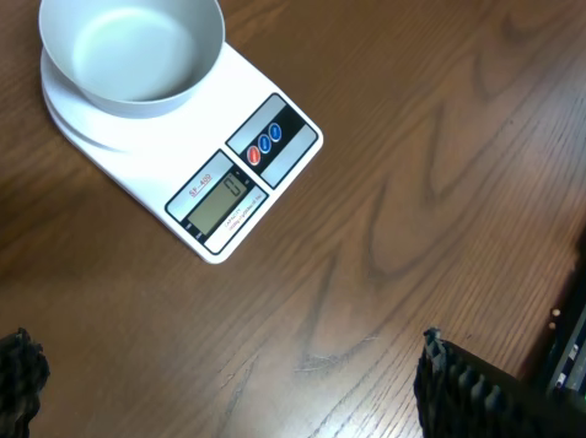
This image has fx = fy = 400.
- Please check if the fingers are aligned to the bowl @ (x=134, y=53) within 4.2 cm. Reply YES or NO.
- NO
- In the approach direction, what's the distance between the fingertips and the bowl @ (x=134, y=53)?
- About 25.9 cm.
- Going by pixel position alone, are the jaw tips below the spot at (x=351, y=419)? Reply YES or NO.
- NO.
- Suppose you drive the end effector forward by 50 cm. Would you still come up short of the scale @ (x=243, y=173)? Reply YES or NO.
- NO
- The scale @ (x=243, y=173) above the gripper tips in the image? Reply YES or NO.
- YES.
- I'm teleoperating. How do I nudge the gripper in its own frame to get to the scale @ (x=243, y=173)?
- 0.7 cm to the right / 3.5 cm down / 23.5 cm forward.
